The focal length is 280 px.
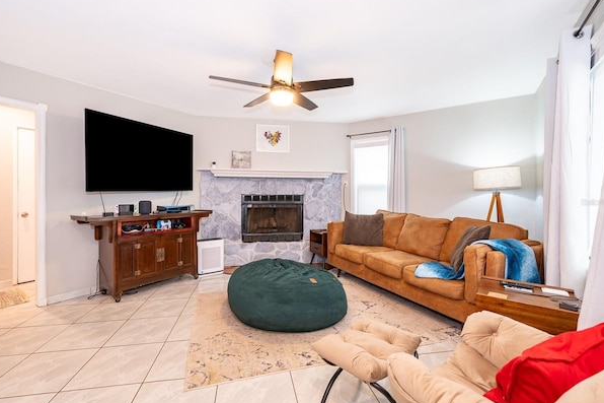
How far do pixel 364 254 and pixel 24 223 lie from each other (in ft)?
15.4

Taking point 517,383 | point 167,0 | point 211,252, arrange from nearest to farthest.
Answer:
1. point 517,383
2. point 167,0
3. point 211,252

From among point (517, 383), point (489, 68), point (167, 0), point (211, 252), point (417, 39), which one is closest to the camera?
point (517, 383)

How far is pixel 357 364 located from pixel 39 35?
3.52 m

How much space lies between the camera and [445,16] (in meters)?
2.16

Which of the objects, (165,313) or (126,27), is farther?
(165,313)

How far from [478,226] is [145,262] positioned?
3885 mm

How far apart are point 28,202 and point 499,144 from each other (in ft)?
21.9

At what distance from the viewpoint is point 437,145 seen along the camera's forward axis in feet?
14.6

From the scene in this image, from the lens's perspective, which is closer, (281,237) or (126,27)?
(126,27)

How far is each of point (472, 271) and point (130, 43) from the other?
3.64m

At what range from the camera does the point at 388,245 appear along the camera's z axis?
13.2 ft

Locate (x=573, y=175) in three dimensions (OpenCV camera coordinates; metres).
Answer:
(1.98, -0.19, 2.10)

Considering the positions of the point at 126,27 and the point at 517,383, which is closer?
the point at 517,383

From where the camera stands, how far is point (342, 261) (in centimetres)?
405

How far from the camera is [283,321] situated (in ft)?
7.86

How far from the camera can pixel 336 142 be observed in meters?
5.26

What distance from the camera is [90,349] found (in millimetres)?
2166

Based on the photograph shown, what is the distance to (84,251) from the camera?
11.0 ft

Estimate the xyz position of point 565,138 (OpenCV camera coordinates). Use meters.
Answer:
(1.96, -0.47, 2.13)

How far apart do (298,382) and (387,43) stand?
282 cm

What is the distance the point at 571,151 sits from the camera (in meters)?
2.11

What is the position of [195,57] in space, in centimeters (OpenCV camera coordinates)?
(-107, -143, 272)
